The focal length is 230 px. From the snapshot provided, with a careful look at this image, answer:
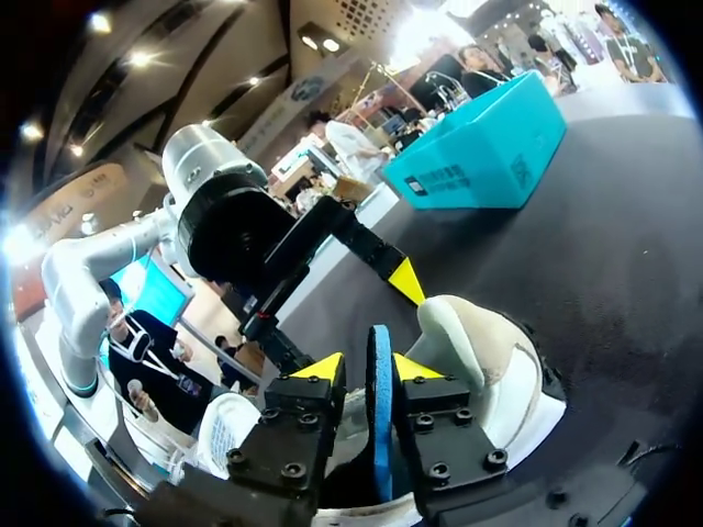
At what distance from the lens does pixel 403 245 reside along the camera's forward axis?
0.499 metres

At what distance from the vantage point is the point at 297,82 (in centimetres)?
478.0

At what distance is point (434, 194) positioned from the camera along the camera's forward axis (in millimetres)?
456

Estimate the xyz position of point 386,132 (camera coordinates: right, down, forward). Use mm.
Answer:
(483, -3579, 5234)

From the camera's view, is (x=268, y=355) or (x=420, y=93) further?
(x=420, y=93)

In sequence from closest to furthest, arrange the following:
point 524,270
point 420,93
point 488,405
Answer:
point 488,405 < point 524,270 < point 420,93

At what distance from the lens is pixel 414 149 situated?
571 mm

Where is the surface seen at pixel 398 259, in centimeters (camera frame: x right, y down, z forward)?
(2.0, -0.7, 15.2)

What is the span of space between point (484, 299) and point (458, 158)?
21.3cm

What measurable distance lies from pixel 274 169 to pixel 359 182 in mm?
5549

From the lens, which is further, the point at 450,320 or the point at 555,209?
the point at 555,209

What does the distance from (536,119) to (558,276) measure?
29.4cm

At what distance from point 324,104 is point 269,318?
22.729 feet

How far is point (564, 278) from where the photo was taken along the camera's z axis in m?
0.159

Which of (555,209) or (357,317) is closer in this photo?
(555,209)

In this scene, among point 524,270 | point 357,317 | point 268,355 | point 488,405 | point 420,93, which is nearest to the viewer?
point 488,405

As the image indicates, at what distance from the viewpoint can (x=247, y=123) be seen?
16.908 ft

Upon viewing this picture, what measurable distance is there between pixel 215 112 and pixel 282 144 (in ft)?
7.537

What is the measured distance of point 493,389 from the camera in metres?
0.072

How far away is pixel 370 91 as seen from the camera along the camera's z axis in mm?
4838

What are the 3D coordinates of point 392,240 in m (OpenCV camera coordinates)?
(0.063, -0.072, 0.570)

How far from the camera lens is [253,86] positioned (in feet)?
13.576

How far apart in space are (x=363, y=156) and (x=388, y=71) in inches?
196.94
